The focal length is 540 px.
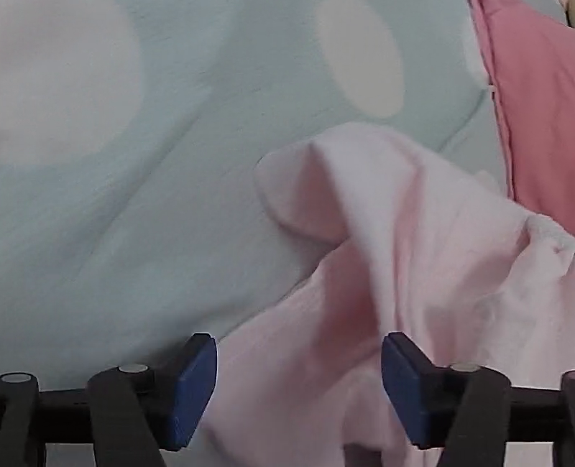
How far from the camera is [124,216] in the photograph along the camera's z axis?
148 mm

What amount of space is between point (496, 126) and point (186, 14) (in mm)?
288

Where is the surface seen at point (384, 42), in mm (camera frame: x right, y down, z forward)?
(52, -102, 272)

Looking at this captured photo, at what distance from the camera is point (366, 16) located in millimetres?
261

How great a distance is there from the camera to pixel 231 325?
0.563 ft

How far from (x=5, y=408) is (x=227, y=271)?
0.10m

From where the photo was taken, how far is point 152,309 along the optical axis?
0.15 m

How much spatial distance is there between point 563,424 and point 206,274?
116mm

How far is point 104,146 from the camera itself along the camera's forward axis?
0.476ft

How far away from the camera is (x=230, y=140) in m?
0.18

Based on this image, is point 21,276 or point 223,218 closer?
point 21,276

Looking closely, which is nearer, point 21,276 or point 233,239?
point 21,276

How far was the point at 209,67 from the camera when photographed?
17.7cm

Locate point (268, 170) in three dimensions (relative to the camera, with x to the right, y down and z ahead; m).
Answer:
(-0.007, -0.023, 0.194)

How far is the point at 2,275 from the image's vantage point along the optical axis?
0.12 metres

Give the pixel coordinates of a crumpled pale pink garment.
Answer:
[409, 228]

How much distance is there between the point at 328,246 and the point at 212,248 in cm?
5.3

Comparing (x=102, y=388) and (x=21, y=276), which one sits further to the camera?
(x=21, y=276)
